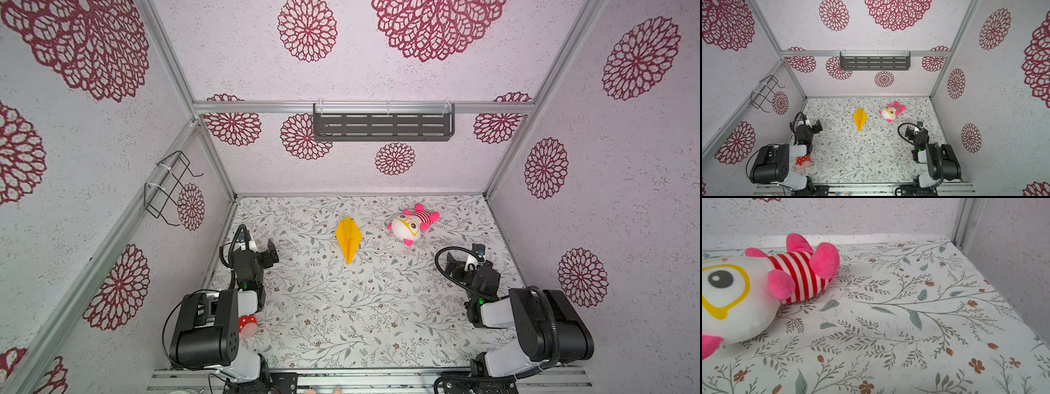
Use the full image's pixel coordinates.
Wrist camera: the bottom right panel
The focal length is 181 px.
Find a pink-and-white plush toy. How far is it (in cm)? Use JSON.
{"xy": [732, 296], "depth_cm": 18.3}
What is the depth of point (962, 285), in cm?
31.1
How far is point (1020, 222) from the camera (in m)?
0.320
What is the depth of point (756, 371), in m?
0.199
